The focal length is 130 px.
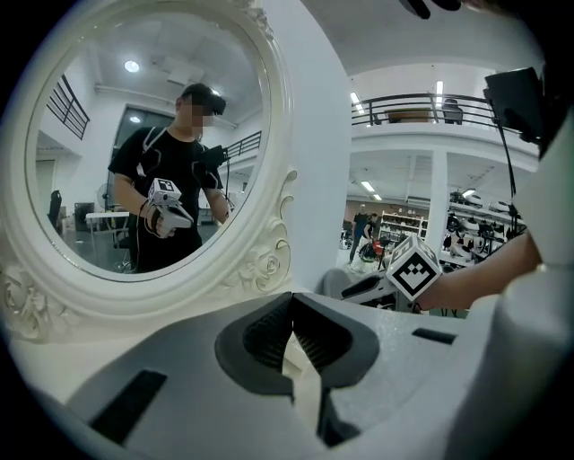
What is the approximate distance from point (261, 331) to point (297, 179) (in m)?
0.35

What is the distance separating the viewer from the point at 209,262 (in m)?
0.20

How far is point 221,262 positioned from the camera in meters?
0.21

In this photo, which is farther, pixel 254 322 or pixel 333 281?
pixel 333 281

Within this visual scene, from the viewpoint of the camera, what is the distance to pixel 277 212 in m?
0.31

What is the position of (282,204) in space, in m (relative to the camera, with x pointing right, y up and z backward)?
(-0.015, 0.055, -0.316)

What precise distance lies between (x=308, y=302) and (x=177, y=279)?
201 millimetres

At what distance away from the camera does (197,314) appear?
0.20 meters

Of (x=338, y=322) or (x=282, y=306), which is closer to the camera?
(x=338, y=322)

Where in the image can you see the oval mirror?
(144, 135)

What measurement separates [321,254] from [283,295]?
529 mm

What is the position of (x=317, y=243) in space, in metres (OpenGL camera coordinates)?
(0.119, -0.063, -0.548)

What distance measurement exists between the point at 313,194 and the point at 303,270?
0.931 ft

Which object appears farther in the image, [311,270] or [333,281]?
[333,281]

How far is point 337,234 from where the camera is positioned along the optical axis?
721mm

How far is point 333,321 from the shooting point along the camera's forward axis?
6.3 centimetres

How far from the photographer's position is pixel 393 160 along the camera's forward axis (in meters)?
2.21

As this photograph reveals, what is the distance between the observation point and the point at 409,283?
15.8 cm
